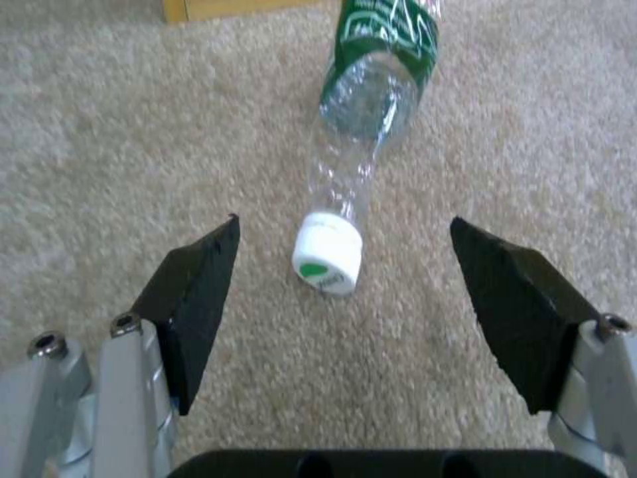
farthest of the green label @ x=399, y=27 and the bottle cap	The green label
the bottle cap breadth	0.03 metres
